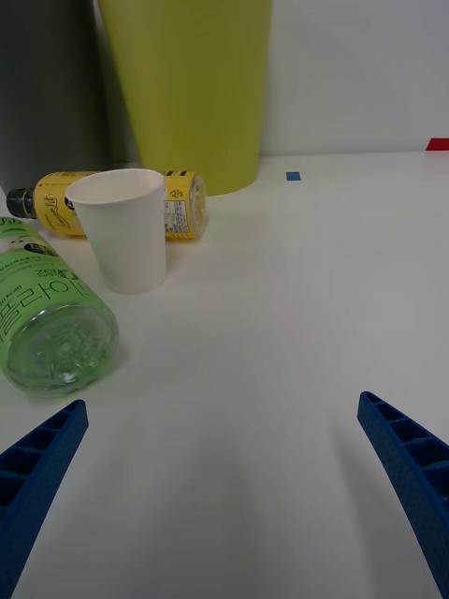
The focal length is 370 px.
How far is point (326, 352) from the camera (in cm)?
23.5
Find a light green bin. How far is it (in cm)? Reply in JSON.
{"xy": [188, 84], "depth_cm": 38.5}
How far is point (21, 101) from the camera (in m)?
0.403
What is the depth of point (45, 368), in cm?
20.0
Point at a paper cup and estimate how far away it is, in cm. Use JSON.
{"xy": [122, 228], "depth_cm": 25.4}
